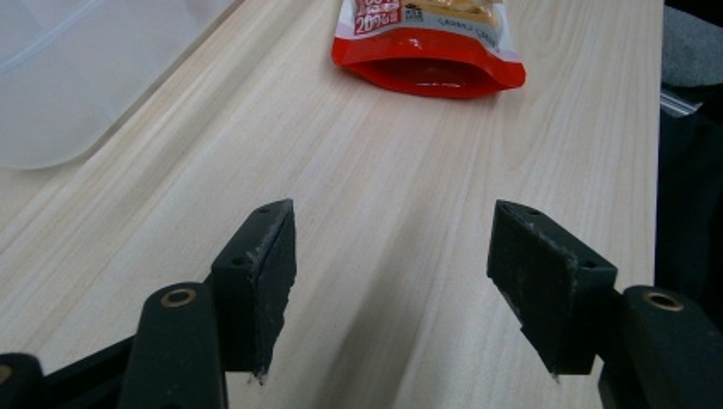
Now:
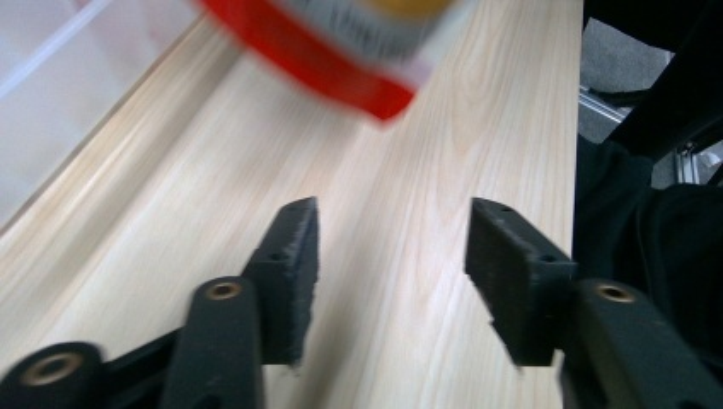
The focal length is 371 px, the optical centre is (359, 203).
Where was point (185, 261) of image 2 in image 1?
[249, 190]
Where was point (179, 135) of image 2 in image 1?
[246, 77]
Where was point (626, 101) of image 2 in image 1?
[704, 95]
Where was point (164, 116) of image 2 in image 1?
[232, 61]
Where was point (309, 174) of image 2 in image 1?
[370, 117]
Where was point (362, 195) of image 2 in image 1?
[424, 138]
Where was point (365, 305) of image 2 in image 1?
[428, 243]
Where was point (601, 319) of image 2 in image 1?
on the gripper
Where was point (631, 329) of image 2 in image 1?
on the gripper
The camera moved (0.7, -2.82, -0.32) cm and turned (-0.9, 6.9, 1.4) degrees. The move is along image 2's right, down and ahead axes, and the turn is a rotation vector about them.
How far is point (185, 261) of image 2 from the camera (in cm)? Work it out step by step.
Same point in image 1: (249, 190)
Lens distortion: small
Without the rotation = (249, 190) rotated by (0.9, -6.9, -1.4) degrees = (198, 187)
Parallax in y = 187 - 261 = -74 px
Pixels from centre = 187 - 203 = -16 px
Depth = (focal length * move down - pixels from centre * move ahead) / parallax = (371 * (-2.82) - (-16) * (-0.32)) / (-74) = (-1046.22 - 5.12) / (-74) = -1051.34 / (-74) = 14.2 cm
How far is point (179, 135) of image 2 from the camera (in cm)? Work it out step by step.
Same point in image 1: (246, 77)
Lens distortion: small
Without the rotation = (246, 77) rotated by (0.9, -6.9, -1.4) degrees = (191, 68)
Parallax in y = 68 - 135 = -67 px
Pixels from centre = 68 - 203 = -135 px
Depth = (focal length * move down - pixels from centre * move ahead) / parallax = (371 * (-2.82) - (-135) * (-0.32)) / (-67) = (-1046.22 - 43.2) / (-67) = -1089.42 / (-67) = 16.3 cm
